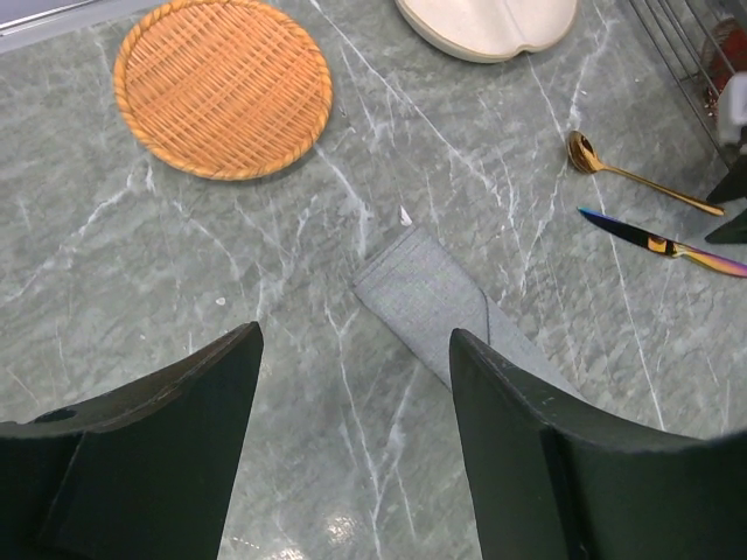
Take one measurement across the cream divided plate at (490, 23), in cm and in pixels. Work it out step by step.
True span ≈ 15.6 cm
Edge pixels: (416, 32), (567, 32)
Span in pixels = 567 - 416 = 151 px
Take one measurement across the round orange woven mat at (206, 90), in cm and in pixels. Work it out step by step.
True span ≈ 17.9 cm
Edge pixels: (113, 90), (332, 90)
Span in pixels = 332 - 113 = 219 px
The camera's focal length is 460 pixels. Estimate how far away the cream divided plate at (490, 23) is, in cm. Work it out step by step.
Depth = focal length · true span / span in pixels = 460 · 15.6 / 151 = 47.5 cm
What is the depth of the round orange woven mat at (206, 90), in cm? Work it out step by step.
Depth = focal length · true span / span in pixels = 460 · 17.9 / 219 = 37.6 cm
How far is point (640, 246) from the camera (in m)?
0.466
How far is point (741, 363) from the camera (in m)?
0.461
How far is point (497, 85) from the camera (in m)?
0.473
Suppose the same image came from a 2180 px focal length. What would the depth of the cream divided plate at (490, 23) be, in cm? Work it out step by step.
Depth = focal length · true span / span in pixels = 2180 · 15.6 / 151 = 225.2 cm
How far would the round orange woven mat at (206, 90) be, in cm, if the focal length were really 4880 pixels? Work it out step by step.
Depth = focal length · true span / span in pixels = 4880 · 17.9 / 219 = 398.9 cm
